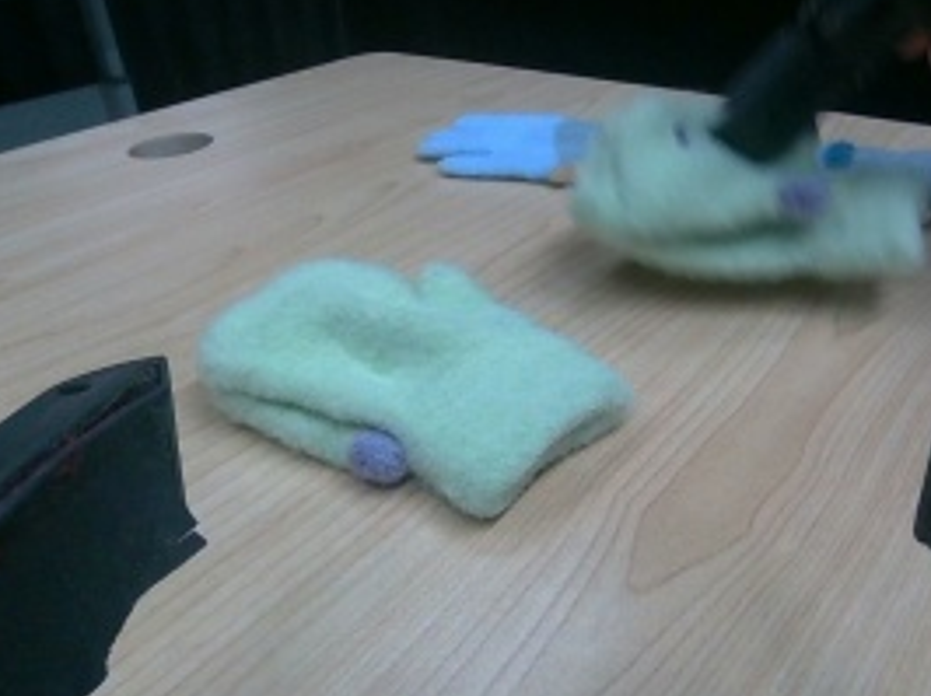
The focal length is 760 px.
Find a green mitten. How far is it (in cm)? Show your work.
Pixel: (372, 365)
Edges: (242, 301), (580, 446)
Size in the image = √((580 − 242)² + (446 − 301)²) = 368 px
Real size ≈ 10.8 cm
Depth = focal length × real size ÷ size in the image = 760 × 10.8 ÷ 368 = 22.3 cm
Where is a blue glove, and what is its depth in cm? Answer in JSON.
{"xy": [498, 145], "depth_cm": 39.3}
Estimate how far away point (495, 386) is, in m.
0.20
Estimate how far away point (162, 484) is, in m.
0.09
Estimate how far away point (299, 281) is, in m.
0.23
